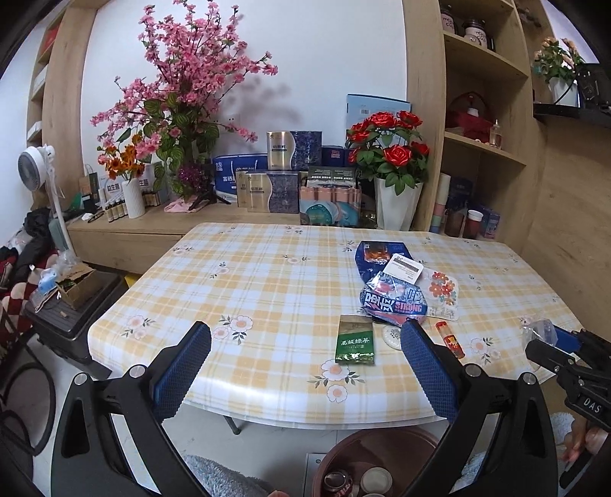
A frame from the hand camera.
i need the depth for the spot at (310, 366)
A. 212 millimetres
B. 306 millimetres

B. 306 millimetres

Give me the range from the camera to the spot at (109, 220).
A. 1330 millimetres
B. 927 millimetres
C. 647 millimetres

B. 927 millimetres

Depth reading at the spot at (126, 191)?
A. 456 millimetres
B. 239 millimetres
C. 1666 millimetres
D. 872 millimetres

D. 872 millimetres

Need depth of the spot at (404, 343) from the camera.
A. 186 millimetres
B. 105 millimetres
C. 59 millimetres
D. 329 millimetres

B. 105 millimetres

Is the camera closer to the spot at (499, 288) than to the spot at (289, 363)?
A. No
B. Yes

A. No

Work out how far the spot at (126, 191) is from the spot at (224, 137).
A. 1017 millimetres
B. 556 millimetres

B. 556 millimetres

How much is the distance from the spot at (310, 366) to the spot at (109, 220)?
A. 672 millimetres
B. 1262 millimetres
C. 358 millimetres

B. 1262 millimetres

